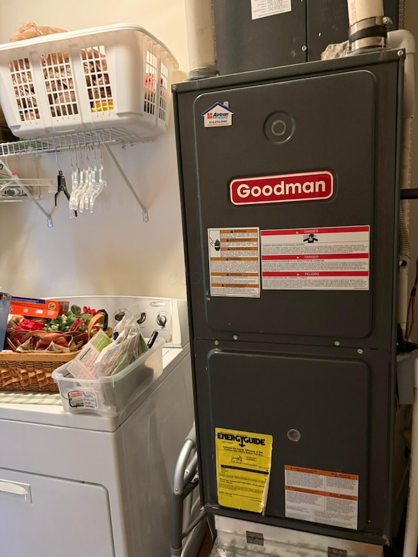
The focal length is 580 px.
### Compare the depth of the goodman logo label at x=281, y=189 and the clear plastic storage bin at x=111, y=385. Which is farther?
As for the goodman logo label at x=281, y=189 and the clear plastic storage bin at x=111, y=385, the farther away is the clear plastic storage bin.

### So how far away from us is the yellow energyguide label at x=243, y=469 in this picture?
The depth of the yellow energyguide label at x=243, y=469 is 130.1 centimeters.

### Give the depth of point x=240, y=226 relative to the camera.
From where the picture was taken, point x=240, y=226 is about 120.5 centimeters away.

